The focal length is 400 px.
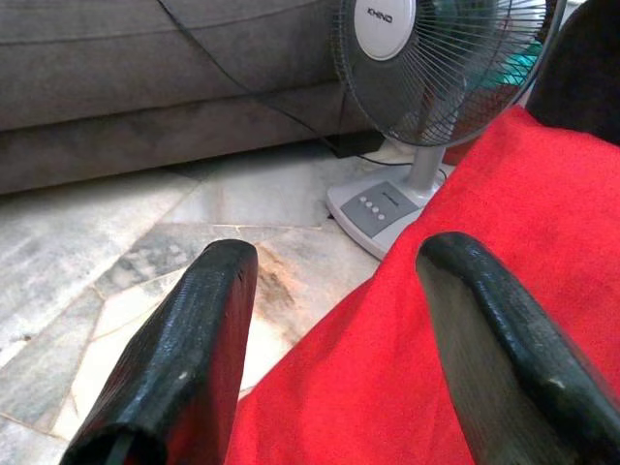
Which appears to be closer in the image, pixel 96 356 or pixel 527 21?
pixel 527 21

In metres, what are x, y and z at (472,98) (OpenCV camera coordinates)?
(0.199, -0.165, 0.483)

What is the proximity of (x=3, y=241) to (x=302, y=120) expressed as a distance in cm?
58.9

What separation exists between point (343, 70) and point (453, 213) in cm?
33.1

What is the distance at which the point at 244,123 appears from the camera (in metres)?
0.74

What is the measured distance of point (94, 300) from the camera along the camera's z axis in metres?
0.62

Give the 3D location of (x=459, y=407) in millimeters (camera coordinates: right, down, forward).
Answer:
(31, 37, 82)

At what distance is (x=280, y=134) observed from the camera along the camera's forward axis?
31.05 inches

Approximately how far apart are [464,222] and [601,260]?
0.336ft

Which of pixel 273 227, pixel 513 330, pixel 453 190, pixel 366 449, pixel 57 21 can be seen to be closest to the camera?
pixel 513 330

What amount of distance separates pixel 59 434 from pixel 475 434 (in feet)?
1.93

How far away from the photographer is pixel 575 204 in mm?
278

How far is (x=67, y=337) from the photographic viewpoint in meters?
0.58

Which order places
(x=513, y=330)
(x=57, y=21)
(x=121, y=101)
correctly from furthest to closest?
(x=121, y=101), (x=57, y=21), (x=513, y=330)

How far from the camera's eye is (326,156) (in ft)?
3.06

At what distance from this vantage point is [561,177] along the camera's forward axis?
29.7cm

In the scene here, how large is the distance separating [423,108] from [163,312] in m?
0.51

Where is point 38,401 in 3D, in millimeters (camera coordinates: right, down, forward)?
(-364, 227, 518)

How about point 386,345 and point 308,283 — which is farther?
point 308,283

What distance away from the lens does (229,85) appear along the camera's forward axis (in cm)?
64.9

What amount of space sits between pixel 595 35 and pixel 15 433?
76.2 centimetres

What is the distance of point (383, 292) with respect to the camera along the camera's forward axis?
359 millimetres

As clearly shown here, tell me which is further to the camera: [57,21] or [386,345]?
[57,21]
